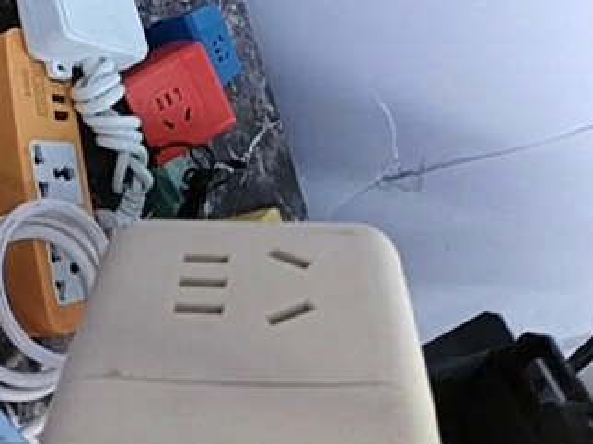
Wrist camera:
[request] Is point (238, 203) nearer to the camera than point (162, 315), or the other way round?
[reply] It's point (162, 315).
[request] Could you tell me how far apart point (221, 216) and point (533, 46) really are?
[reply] That's roughly 418 mm.
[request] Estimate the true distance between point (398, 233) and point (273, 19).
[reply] About 311 mm apart.
